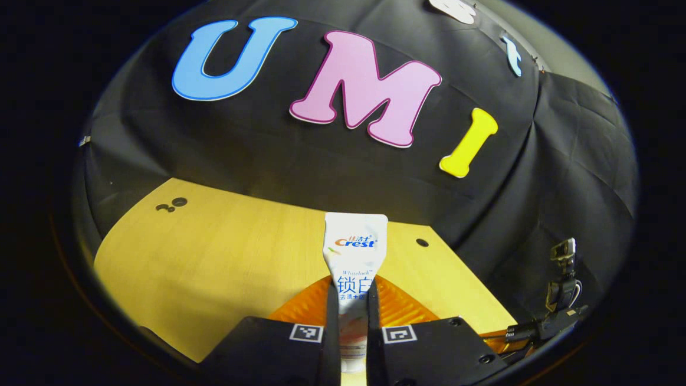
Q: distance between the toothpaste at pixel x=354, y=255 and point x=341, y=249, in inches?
0.5 in
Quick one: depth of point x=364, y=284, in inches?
4.8 in
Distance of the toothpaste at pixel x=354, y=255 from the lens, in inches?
5.2 in
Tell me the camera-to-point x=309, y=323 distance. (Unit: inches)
3.0 in
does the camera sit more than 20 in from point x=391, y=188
Yes
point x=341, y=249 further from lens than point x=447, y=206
No
